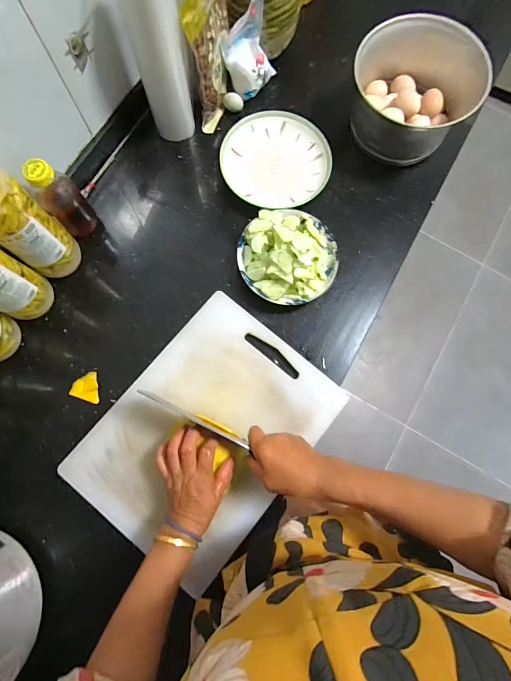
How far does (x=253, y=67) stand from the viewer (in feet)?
2.066

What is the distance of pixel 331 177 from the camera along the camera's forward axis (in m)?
0.645

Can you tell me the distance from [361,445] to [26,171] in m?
1.208

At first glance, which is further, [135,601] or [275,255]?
[275,255]

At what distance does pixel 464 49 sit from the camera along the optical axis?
579 millimetres

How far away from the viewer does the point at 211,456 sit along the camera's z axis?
1.496ft

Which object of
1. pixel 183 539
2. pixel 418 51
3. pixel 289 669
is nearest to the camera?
pixel 289 669

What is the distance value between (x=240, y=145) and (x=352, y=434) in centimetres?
100.7

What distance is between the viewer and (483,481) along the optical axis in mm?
1218

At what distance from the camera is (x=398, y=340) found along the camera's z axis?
4.485 feet

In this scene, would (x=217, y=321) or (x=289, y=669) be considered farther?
(x=217, y=321)

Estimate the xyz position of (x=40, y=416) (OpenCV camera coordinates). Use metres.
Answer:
(-0.346, 0.122, 0.557)

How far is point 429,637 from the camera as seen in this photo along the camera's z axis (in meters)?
0.183

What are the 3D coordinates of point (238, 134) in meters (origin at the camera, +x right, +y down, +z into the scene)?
(-0.032, -0.385, 0.645)

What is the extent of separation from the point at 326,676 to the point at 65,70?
0.723 metres

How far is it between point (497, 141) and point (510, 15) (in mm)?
881

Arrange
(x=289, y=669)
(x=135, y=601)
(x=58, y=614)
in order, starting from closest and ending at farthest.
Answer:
(x=289, y=669), (x=135, y=601), (x=58, y=614)

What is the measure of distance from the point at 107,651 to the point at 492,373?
154.7 cm

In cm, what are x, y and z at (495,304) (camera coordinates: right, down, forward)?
(98.7, -14.9, 142.2)

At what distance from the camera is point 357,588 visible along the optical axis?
23.3 centimetres

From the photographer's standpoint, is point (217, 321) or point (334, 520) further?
point (217, 321)

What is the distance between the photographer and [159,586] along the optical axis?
1.272 feet

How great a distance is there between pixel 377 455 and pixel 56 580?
105.6 centimetres
